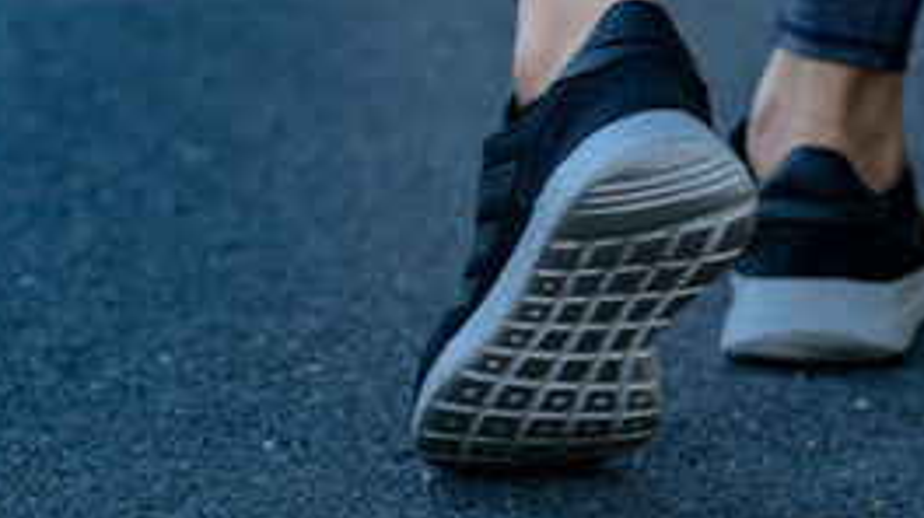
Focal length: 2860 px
[request] how far is it the black sneaker at (x=582, y=257) to the black shoe upper at (x=558, y=131)
Report lengths in feet.
[reply] 0.2
[request] Next, the distance between the white midsole at (x=554, y=204) and point (x=565, y=5). Report lengths in feet.
[reply] 0.3
[request] What's the range from the camera to the white midsole at (x=554, y=204)? Report lengths in feet.
[reply] 3.9
[request] Estimate the camera's range to the black shoe upper at (x=558, y=131). Report lengths in feet.
[reply] 4.0
[request] the depth at the black sneaker at (x=582, y=257)? Report lengths in feet.
[reply] 3.9
[request] Say which is nearer to the lens: point (x=565, y=5) or point (x=19, y=292).
[reply] point (x=565, y=5)
